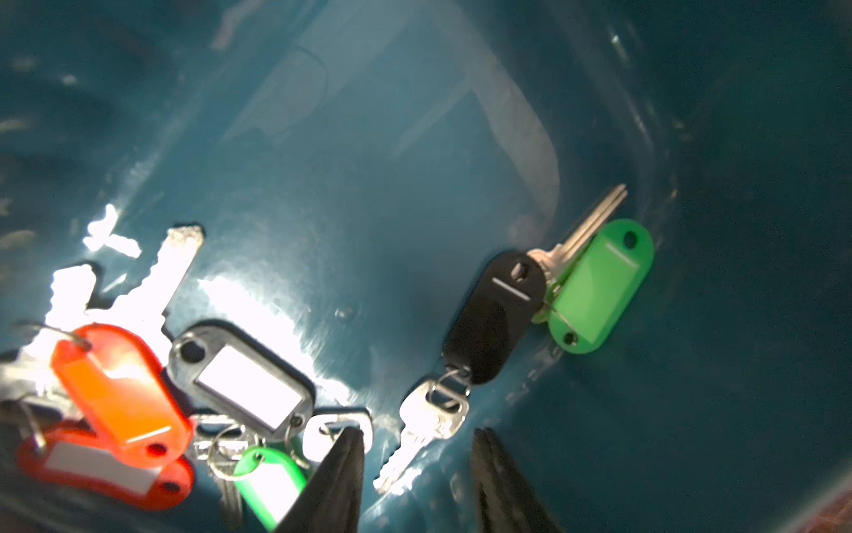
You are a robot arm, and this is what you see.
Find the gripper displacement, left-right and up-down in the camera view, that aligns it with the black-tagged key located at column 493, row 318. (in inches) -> 1.0 to the right / 1.1 up
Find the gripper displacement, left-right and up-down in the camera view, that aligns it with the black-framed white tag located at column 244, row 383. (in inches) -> 2.2 to the left / 0.6 up
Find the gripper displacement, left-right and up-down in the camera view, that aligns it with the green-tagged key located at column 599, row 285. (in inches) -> 2.5 to the right / 1.4 up
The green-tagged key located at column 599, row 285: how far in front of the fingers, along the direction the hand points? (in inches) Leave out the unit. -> 1.1
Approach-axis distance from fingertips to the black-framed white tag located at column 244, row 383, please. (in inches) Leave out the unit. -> 0.3
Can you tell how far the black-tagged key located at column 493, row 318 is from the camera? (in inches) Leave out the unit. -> 4.1
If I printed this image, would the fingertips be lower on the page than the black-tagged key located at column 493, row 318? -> yes
